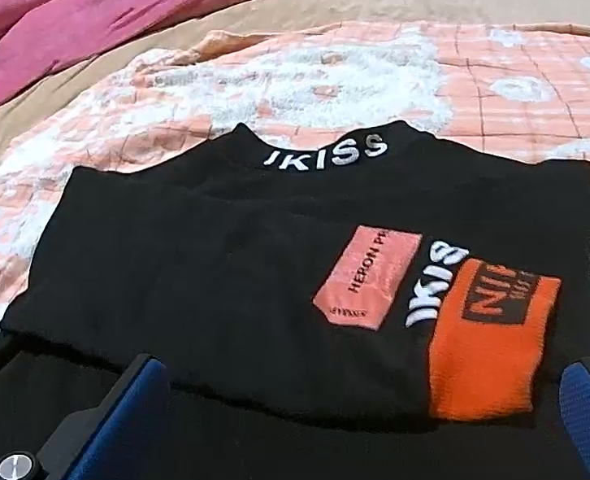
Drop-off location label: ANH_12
Can you tell how far the pink quilt @ column 4, row 34 is from the camera? [cm] No need to be exact.
Answer: Approximately 84 cm.
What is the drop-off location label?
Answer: ANH_12
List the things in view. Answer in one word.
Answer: Clothing
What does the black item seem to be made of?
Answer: It seems to be made of soft knit fabric.
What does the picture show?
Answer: A folded black garment with white lettering and pink and orange patches lies in front of a peach and white patterned cloth, with gripper tips at the lower edges.
